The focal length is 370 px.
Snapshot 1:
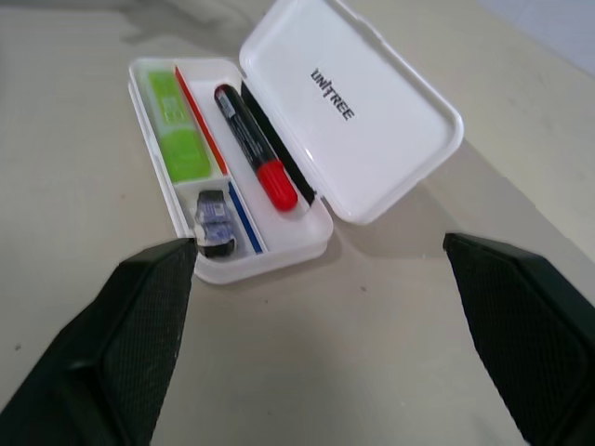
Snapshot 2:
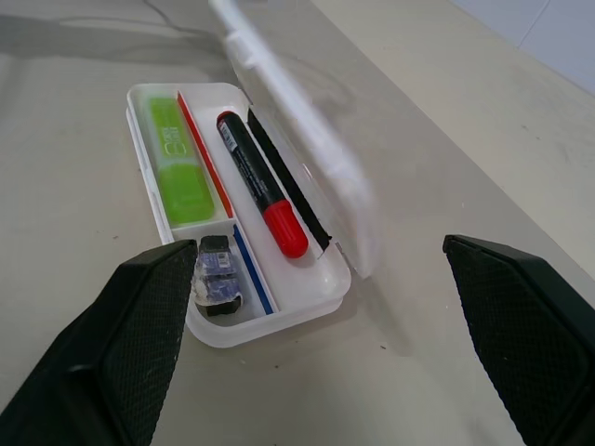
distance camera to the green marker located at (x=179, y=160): 232 millimeters
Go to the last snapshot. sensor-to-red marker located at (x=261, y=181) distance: 232 millimeters
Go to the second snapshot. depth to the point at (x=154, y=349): 72 millimeters
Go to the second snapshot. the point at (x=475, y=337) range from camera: 87 millimeters
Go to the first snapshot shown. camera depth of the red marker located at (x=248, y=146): 257 millimeters
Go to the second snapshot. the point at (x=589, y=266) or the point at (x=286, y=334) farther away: The point at (x=589, y=266)
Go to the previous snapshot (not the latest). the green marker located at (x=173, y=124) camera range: 252 millimeters
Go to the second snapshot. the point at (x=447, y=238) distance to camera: 102 millimeters
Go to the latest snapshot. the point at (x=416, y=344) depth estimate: 202 millimeters
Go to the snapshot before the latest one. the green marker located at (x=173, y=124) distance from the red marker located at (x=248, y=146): 53 millimeters
